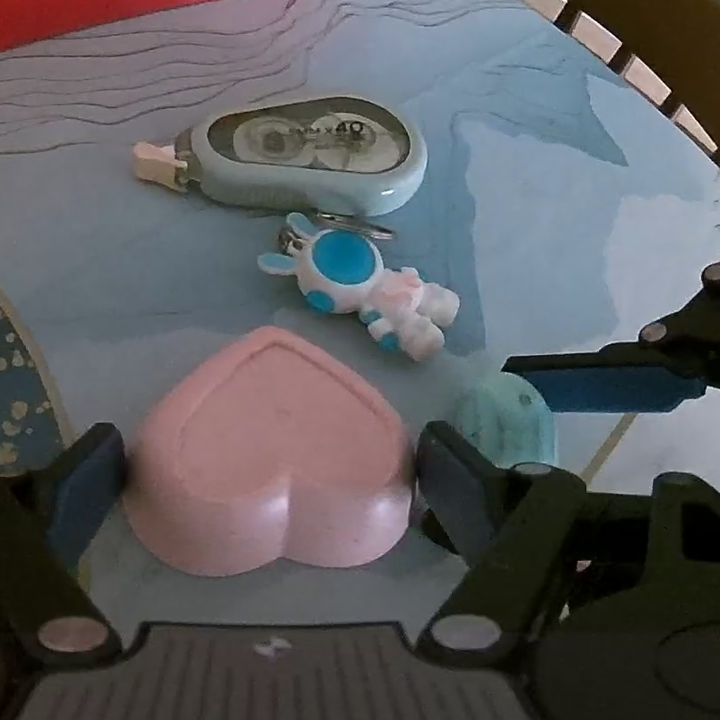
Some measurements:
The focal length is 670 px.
Benchmarked against the pink heart-shaped box near <269, 442>, is the pale blue correction tape dispenser farther or closer from the viewer's standpoint? Return JSON. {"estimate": "farther"}
The blue-and-white bunny astronaut keychain near <359, 290> needs to end up where the pale blue correction tape dispenser near <314, 151> is; how far left/right, up/down and forward/back should it go by the camera's axes? Measure in centimeters. Use signs: + is right and up and forward. Return JSON. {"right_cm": -1.0, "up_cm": 4.5, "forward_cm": 3.3}
Picture-wise, does getting the pink heart-shaped box near <269, 442> to the pale blue correction tape dispenser require moving it down or up? Return JSON. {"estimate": "up"}
Given a maximum jaw aperture of 4cm, is the pink heart-shaped box near <269, 442> narrow enough to be grasped between the jaws? Return JSON. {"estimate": false}
